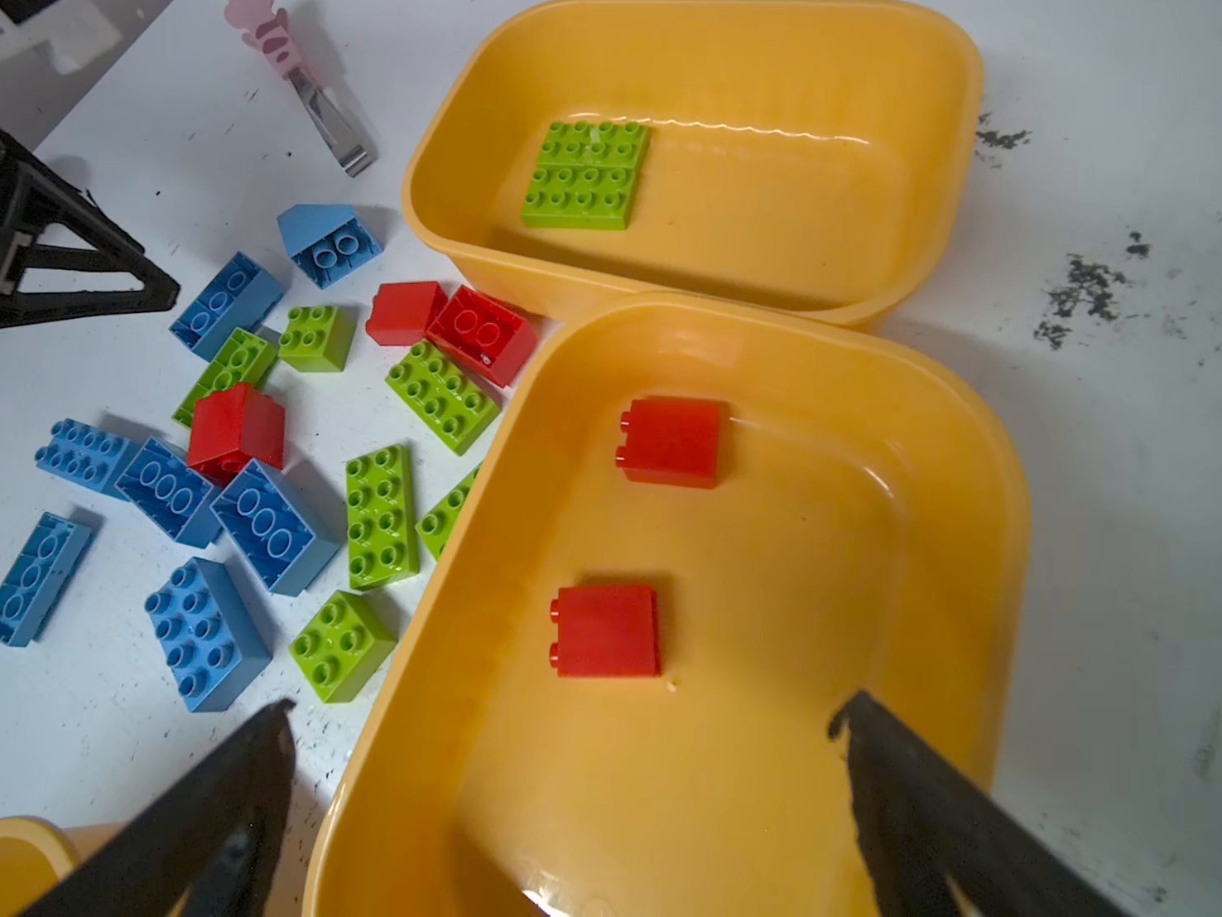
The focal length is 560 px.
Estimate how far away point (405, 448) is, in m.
0.293
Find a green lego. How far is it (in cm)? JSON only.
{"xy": [345, 642], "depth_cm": 24.4}
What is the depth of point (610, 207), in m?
0.307
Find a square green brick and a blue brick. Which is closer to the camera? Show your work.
Square green brick: at (312, 349), depth ≈ 31.8 cm
Blue brick: at (207, 635), depth ≈ 25.9 cm
Depths: 25.9 < 31.8
Closer: blue brick
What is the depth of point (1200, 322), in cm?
22.7
